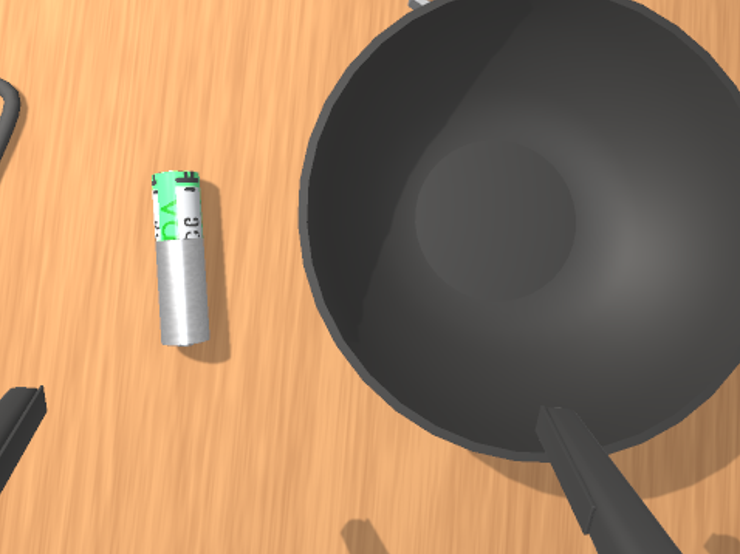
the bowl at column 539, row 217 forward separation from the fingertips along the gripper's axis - 5 inches.
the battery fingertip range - 4 inches.
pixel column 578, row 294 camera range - 10 inches.
